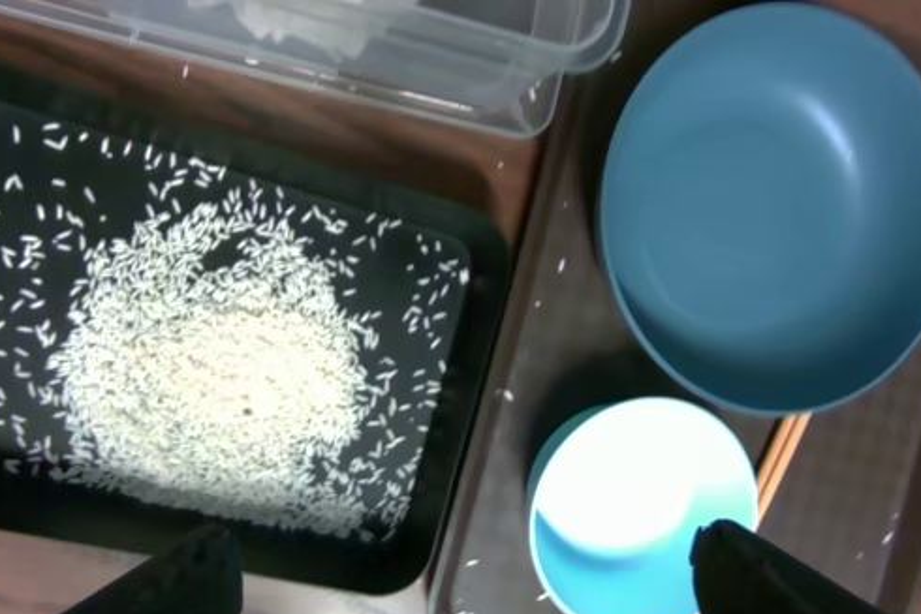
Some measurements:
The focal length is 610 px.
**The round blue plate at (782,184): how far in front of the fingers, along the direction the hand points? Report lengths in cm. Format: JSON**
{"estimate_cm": 28.3}

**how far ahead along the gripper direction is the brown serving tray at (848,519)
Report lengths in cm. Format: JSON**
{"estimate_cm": 21.8}

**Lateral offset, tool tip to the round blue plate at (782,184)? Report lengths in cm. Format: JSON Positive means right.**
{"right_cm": 18.5}

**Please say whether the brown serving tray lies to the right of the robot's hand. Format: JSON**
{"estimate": true}

